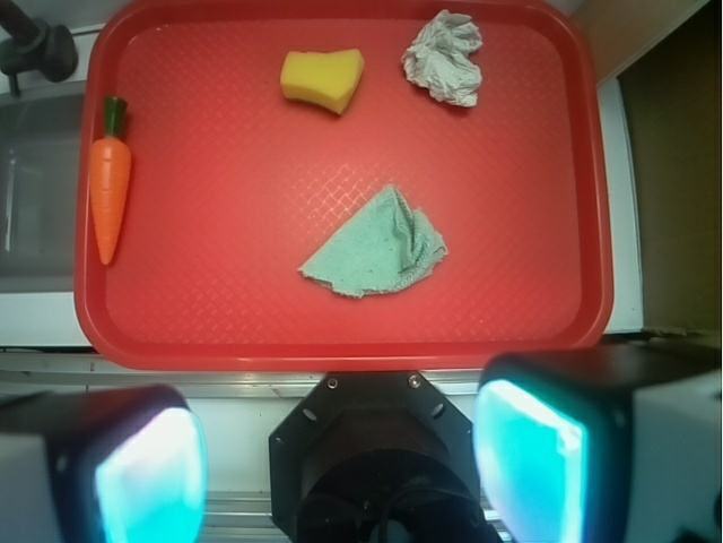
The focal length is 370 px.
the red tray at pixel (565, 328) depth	28.7 centimeters
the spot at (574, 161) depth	29.6 centimeters
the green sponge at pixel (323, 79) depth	26.7 centimeters
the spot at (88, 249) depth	26.8 centimeters
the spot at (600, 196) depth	28.1 centimeters
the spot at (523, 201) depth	29.4 centimeters
